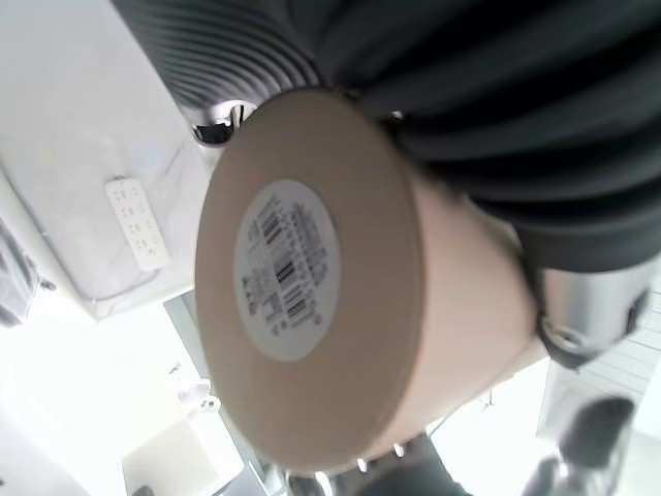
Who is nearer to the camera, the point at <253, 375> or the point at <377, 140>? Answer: The point at <377, 140>.
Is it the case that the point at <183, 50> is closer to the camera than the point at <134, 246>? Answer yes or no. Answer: yes
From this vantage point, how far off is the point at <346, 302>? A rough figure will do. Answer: Roughly 0.07 metres.
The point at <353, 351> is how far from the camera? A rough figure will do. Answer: The point at <353, 351> sits about 0.06 metres away.
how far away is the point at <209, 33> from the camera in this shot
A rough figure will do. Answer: 0.07 metres.
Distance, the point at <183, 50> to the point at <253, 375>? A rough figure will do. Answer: Looks like 0.08 metres.
